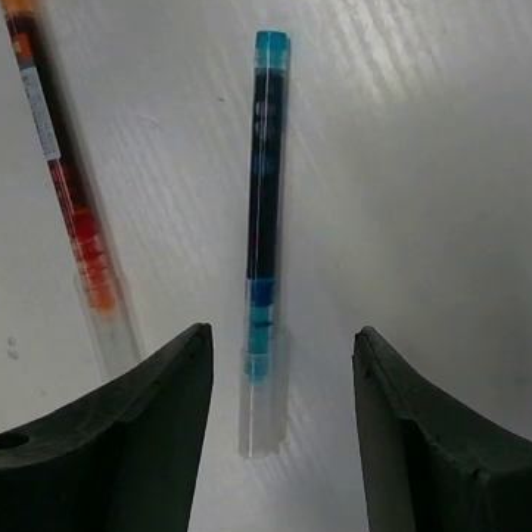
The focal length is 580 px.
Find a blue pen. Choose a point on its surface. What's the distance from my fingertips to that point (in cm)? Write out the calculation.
Where the fingertips would meet: pixel (280, 338), depth ~ 14.9 cm
Blue pen: pixel (271, 46), depth ~ 17.1 cm
Ahead = object depth - fingertip depth = 17.1 - 14.9 = 2.2 cm
Right of the fingertips ~ -0.4 cm
Down from the fingertips ~ -8.4 cm
Total distance = sqrt(ahead**2 + right**2 + down**2) = sqrt(2.2**2 + (-0.4)**2 + (-8.4)**2) = 8.7 cm
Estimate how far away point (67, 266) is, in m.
0.207
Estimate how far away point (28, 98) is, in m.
0.186
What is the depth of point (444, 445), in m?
0.074
